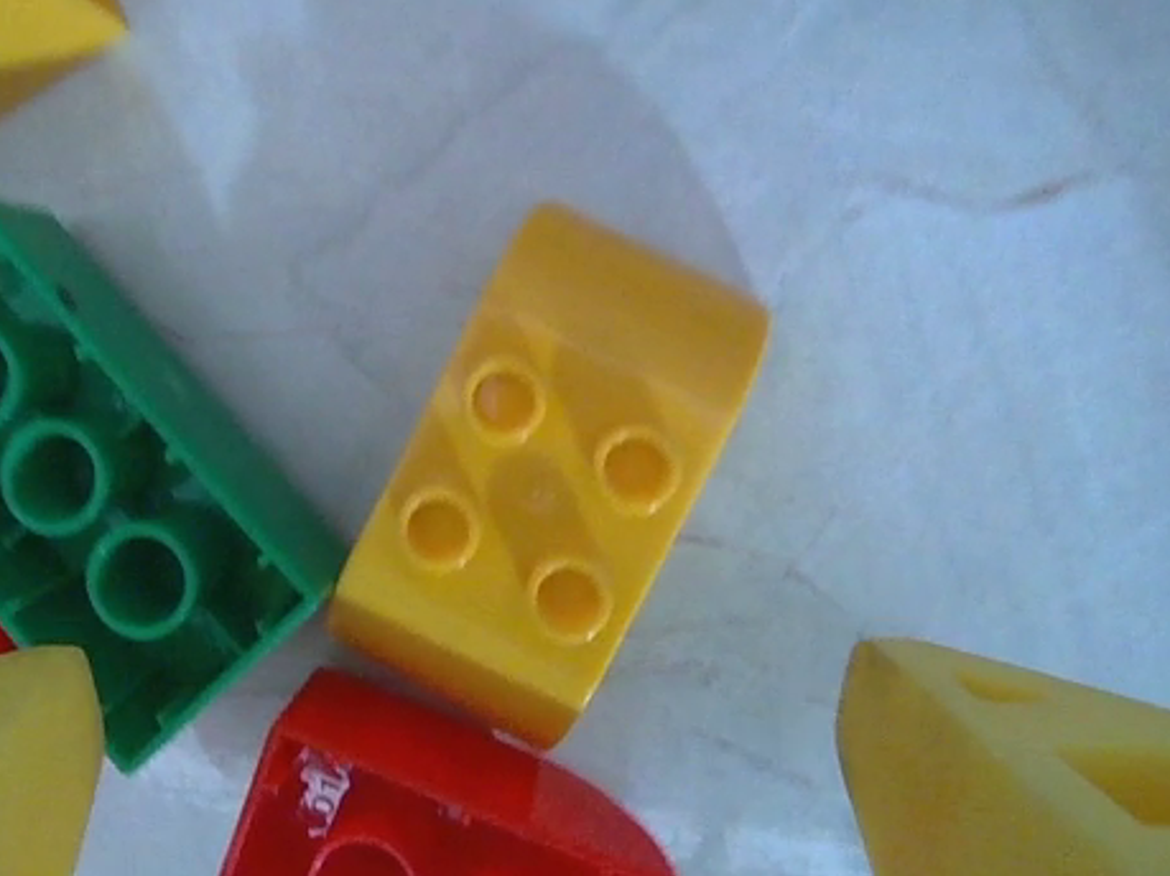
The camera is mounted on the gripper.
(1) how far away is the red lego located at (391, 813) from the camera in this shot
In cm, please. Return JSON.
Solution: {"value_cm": 11.4}
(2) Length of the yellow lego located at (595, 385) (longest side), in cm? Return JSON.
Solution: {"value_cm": 5.8}
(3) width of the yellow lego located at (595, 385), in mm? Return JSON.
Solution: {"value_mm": 30}
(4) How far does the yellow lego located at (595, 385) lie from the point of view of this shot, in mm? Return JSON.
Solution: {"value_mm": 110}
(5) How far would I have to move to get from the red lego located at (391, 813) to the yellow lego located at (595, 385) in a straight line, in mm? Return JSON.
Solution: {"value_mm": 54}
